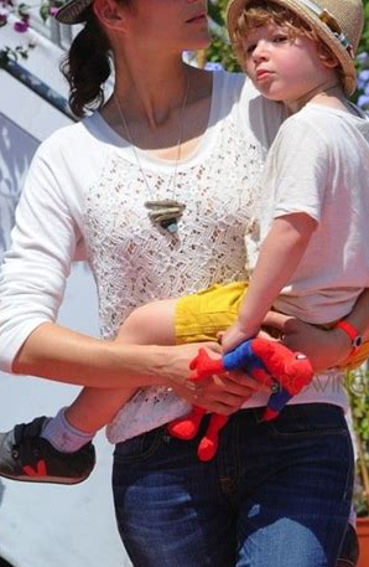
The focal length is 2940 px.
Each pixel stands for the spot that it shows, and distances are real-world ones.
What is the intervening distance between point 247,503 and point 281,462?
4.3 inches

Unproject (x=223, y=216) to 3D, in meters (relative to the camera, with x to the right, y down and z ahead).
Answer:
(0.07, -0.12, 5.21)

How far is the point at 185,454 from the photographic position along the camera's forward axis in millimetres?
5144

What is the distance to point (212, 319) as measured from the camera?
5.07 metres

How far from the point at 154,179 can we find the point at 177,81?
282mm

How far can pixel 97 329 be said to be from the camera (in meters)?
9.26

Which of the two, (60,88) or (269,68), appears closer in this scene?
(269,68)

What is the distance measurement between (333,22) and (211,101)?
0.38 meters

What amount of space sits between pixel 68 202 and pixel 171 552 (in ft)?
2.20

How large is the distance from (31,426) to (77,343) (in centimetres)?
50

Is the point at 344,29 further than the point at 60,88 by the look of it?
No

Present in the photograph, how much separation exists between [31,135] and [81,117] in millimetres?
3691

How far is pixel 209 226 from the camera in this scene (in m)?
5.21

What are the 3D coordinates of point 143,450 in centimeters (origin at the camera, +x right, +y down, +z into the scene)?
(-7, 30, 523)

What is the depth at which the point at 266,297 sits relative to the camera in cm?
492

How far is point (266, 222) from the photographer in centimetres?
504

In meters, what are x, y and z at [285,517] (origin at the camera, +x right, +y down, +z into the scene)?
(0.17, 0.40, 4.99)

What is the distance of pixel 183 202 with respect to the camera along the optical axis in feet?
17.1

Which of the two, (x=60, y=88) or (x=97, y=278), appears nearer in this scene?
(x=97, y=278)

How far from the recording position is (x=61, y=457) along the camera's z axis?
551 cm

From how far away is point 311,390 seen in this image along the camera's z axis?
508cm
